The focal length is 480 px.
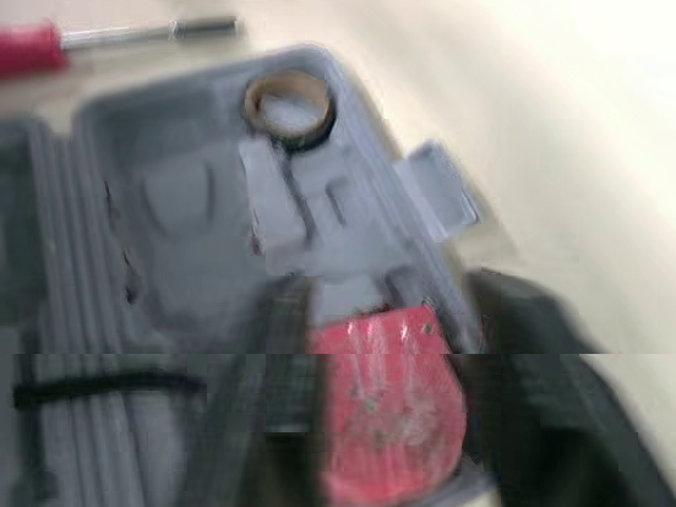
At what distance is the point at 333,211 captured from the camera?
194mm

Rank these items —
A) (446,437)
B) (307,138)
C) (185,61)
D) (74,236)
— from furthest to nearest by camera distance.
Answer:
(185,61)
(307,138)
(74,236)
(446,437)

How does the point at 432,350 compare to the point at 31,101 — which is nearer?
the point at 432,350

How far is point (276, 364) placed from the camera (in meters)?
0.068

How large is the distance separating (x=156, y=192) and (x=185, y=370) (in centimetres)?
7.7

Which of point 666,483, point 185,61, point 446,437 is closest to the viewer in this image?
point 666,483

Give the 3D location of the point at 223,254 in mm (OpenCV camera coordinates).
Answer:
(-44, 0, 184)

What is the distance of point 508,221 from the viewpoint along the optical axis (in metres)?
0.204

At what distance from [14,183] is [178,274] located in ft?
0.268

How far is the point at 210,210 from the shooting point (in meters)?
0.192

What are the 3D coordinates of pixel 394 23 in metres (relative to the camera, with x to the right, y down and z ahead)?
(0.031, -0.126, 0.262)

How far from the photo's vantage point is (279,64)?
0.740 feet

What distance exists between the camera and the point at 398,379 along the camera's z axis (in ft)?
0.489

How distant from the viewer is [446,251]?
194 mm

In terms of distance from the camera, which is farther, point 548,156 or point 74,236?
point 548,156

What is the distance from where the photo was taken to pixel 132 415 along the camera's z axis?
0.149 metres

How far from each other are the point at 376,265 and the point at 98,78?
167 mm

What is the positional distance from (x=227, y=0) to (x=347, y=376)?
222 mm

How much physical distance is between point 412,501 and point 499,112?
18.1 cm

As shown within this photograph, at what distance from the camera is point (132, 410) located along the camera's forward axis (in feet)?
0.490

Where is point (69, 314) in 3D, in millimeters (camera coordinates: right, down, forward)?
(-92, 21, 164)

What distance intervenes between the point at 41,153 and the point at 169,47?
0.299 feet

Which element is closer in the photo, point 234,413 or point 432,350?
point 234,413
